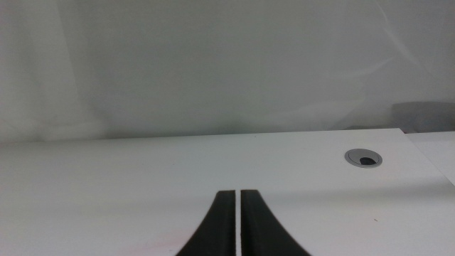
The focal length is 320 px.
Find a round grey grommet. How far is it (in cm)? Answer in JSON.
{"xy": [364, 158], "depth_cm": 50.4}
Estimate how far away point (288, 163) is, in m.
0.508
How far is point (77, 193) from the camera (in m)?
0.466
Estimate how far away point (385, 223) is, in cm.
38.0
